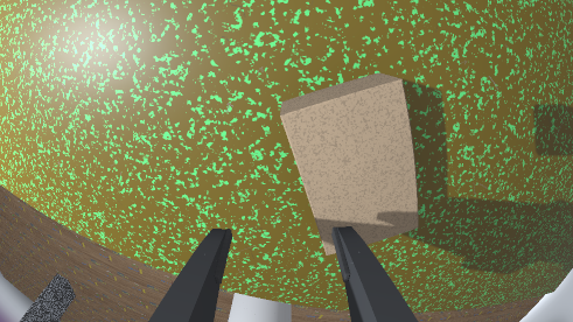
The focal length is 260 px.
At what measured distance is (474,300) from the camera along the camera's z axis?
23.5cm

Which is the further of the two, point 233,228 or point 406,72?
point 233,228

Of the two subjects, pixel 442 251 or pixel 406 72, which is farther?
pixel 442 251

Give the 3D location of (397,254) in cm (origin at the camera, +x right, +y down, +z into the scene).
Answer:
(9.4, 7.9, 19.1)

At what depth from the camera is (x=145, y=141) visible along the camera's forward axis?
153 millimetres

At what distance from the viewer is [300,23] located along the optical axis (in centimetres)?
12.4

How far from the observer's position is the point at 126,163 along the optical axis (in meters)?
0.16

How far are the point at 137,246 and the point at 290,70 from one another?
0.20 metres

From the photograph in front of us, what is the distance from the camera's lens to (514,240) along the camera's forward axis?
194 millimetres

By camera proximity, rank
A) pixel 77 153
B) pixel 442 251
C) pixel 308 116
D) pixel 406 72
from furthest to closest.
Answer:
pixel 442 251
pixel 77 153
pixel 406 72
pixel 308 116

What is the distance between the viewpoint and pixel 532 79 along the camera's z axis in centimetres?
12.8

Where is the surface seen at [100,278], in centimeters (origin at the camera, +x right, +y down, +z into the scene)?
(-163.9, 108.8, 169.5)

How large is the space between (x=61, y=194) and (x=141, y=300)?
7.391ft

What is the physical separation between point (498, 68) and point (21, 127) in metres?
0.41

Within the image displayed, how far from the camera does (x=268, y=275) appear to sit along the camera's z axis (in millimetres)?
201

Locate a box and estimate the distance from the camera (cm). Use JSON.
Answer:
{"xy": [356, 156], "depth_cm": 11.9}

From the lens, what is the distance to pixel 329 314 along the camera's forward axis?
1708mm

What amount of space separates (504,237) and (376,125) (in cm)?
22.5
